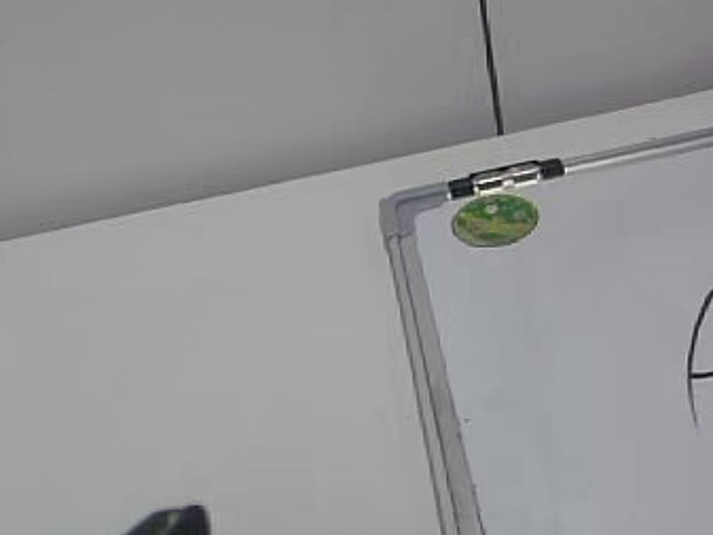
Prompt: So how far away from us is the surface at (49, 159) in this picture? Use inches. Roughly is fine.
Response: 30 in

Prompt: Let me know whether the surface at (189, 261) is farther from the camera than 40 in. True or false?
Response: false

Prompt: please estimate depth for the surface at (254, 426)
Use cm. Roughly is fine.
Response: 56 cm

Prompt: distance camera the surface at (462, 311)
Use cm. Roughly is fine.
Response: 59 cm

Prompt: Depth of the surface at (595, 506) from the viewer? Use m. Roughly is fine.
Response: 0.47 m

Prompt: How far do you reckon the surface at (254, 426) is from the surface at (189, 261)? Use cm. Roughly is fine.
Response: 17 cm

